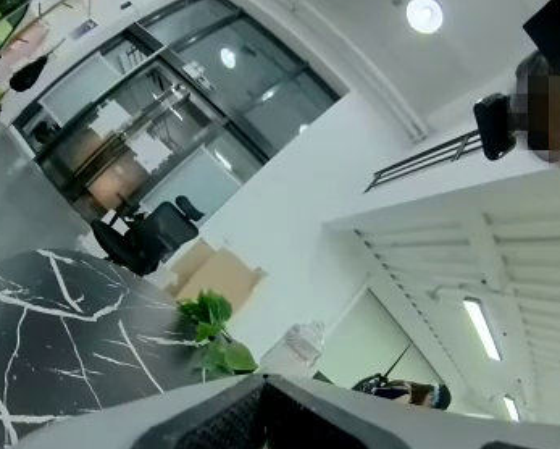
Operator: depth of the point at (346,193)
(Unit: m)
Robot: It's 3.639 m away.
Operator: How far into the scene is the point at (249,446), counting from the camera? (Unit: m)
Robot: The depth is 0.075 m.
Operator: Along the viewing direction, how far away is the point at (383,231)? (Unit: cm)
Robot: Maybe 315.7 cm.
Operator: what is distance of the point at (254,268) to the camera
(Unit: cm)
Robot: About 310.1 cm from the camera.
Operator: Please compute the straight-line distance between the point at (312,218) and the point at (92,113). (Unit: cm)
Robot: Around 364.3 cm, point to point.
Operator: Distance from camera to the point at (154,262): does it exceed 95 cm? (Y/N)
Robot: Y.
